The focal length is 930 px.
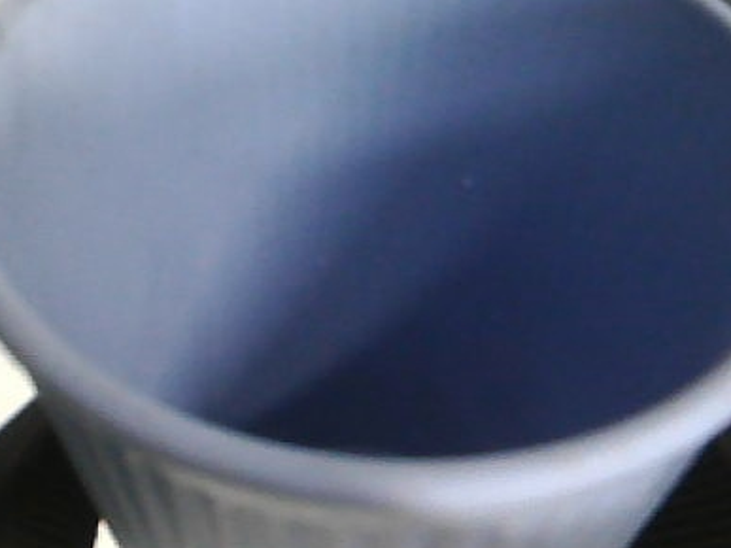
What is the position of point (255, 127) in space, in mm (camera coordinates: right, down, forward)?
(-16, -21, 134)

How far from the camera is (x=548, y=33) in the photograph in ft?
0.369

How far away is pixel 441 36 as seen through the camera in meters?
0.124

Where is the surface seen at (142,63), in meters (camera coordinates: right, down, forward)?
(-0.029, -0.027, 0.119)

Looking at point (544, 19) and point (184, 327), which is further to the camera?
point (184, 327)

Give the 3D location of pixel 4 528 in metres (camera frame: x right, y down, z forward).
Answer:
(-0.032, 0.023, 0.086)

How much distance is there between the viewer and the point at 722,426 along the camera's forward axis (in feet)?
0.225

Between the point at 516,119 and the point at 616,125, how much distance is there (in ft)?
0.052

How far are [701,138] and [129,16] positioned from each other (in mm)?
70

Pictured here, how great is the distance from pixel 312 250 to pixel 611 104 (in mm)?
55

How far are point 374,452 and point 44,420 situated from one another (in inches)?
3.00

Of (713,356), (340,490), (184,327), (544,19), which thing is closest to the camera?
(340,490)

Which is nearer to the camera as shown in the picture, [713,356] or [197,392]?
[713,356]

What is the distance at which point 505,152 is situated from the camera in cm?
12.6

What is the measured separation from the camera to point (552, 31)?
0.112m

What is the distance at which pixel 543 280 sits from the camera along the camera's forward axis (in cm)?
12.9

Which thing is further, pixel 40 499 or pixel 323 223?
pixel 323 223

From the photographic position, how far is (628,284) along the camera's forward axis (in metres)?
0.113

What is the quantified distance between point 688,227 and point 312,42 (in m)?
0.057

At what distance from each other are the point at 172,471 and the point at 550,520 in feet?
0.093

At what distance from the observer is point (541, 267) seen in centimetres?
12.9

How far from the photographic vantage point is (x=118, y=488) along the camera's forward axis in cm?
8.0

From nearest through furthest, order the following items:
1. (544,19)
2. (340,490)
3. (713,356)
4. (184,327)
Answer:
(340,490) → (713,356) → (544,19) → (184,327)
